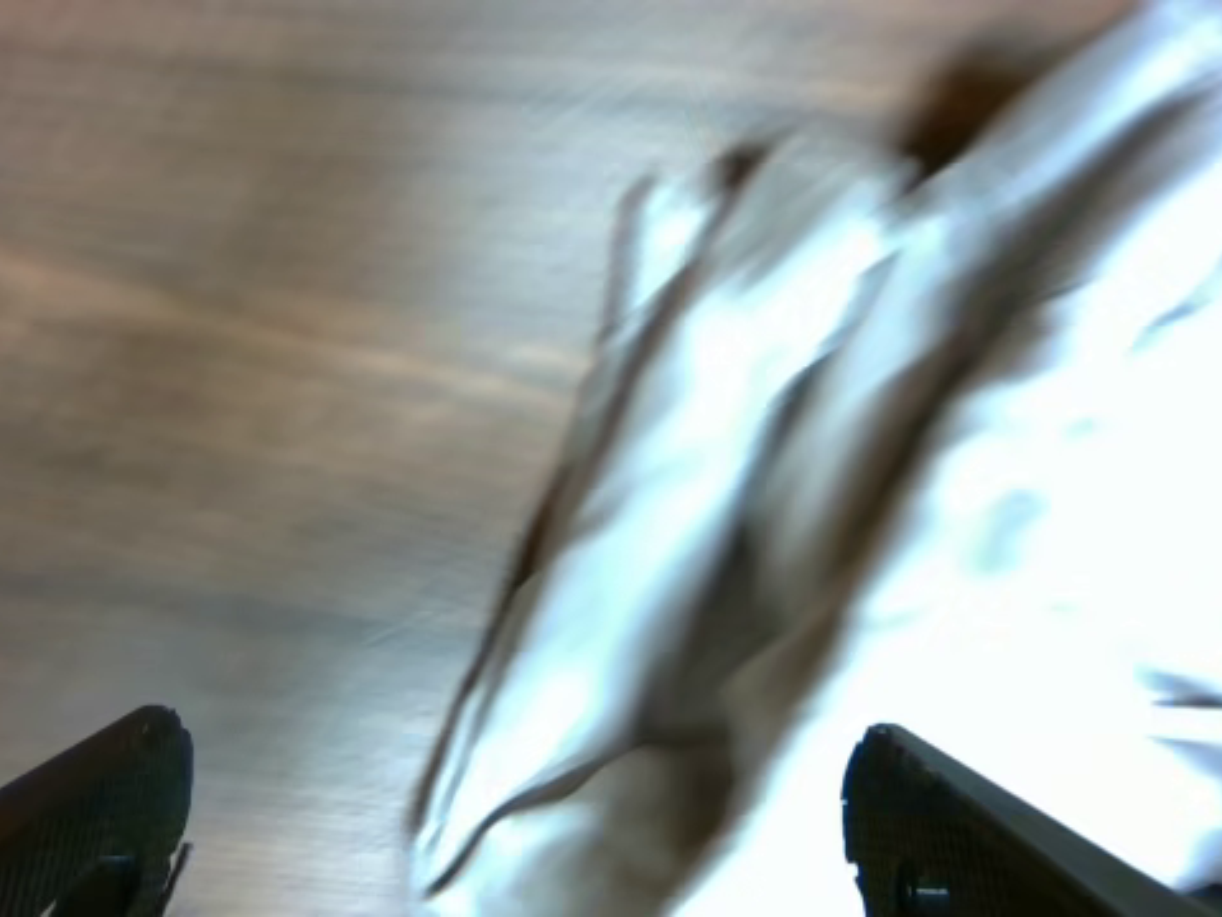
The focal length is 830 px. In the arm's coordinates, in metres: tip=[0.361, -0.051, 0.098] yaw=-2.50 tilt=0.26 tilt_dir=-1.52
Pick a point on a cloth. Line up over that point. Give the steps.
Cloth: pixel (943, 505)
Where the gripper would land: (456, 494)
Offset right in the picture ≈ 0.106 m
Offset up in the picture ≈ 0.003 m
Picture right, in the arm's axes = (cos(yaw), sin(yaw)) = (cos(-2.50), sin(-2.50)) = (-0.801, -0.598)
Picture up, in the arm's axes = (-sin(yaw), cos(yaw)) = (0.598, -0.801)
Move = offset right × picture right + offset up × picture up = 0.106 × (-0.801, -0.598) + 0.003 × (0.598, -0.801) = (-0.083, -0.066) m
Goal = tip + move = (0.361, -0.051) + (-0.083, -0.066) = (0.278, -0.117) m
Distance to move = √((-0.083)² + (-0.066)²) = 0.106 m
Lined up to begin with (within 0.02 m)? 0.106 ≥ 0.02, so no
